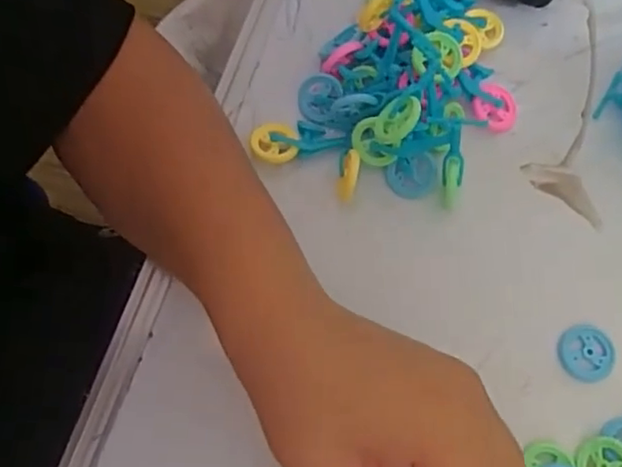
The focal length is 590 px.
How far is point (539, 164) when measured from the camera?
0.36 m

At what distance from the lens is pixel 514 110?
365mm

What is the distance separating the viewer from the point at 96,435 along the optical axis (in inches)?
12.63

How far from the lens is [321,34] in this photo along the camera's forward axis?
0.38 meters

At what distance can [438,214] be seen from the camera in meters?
0.37

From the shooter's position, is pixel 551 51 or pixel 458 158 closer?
pixel 458 158

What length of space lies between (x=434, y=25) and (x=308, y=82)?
0.274ft

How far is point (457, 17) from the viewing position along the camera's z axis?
35.3 cm

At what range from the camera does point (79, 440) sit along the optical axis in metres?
0.32

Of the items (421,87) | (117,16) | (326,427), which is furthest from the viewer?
(117,16)

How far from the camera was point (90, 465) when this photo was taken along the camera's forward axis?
318 mm

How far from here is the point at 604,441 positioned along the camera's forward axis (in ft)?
0.97

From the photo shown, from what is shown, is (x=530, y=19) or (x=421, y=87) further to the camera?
(x=530, y=19)

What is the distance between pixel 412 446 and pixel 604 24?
0.33m

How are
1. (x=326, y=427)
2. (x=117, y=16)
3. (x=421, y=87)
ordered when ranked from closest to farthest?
(x=326, y=427) → (x=421, y=87) → (x=117, y=16)

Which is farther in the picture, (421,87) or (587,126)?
(587,126)

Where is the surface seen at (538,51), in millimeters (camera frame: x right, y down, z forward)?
(150, -120, 382)

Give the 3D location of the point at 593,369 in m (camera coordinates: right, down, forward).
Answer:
(0.154, 0.074, 0.315)

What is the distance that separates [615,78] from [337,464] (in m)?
0.30

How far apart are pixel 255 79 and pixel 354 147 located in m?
0.08

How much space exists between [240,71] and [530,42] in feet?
0.63

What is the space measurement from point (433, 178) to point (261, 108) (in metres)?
0.12

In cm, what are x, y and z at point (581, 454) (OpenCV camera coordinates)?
(14.1, 11.5, 30.0)
